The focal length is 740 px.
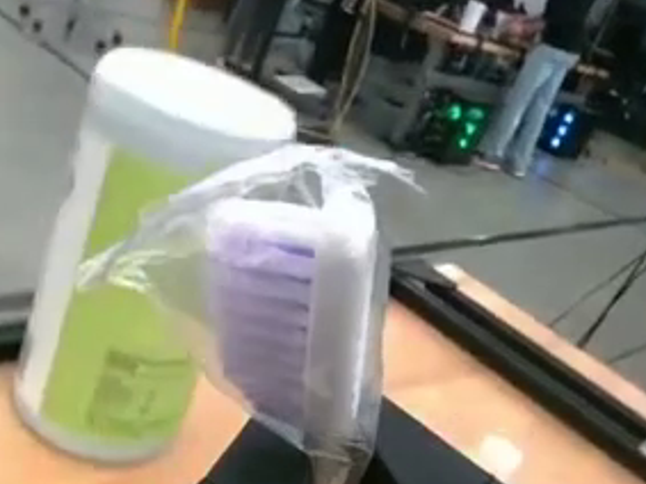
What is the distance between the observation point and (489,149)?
17.366 ft

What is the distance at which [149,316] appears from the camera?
0.37 m

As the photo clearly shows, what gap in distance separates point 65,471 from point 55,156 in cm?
277.6

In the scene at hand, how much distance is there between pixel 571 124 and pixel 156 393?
567.9 cm

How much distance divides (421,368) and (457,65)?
15.417 feet

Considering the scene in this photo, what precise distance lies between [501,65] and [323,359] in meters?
5.43

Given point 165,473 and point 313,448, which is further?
point 165,473

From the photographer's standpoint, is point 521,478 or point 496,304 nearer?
point 521,478

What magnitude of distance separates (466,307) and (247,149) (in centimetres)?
49.6

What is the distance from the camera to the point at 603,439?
2.174 feet

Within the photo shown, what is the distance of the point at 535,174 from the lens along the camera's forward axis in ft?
18.62

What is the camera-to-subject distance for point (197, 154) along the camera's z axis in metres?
0.34

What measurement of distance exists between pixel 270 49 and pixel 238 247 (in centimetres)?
500.7

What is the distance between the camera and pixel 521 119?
5.28 meters

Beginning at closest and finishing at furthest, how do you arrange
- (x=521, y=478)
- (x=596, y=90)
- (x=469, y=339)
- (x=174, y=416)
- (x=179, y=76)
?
(x=179, y=76), (x=174, y=416), (x=521, y=478), (x=469, y=339), (x=596, y=90)

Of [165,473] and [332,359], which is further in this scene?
[165,473]

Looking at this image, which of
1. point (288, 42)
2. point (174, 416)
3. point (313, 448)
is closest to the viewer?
point (313, 448)

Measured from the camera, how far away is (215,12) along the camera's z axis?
5286 mm

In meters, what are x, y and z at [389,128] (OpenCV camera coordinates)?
(0.426, -0.747, 5.064)

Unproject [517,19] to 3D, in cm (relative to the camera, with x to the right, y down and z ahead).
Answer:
(125.1, -144.9, 507.0)

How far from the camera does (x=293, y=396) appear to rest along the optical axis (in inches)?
3.48

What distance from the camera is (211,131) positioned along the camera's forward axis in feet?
1.11

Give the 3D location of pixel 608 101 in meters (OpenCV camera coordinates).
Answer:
(2.050, -1.009, 5.653)
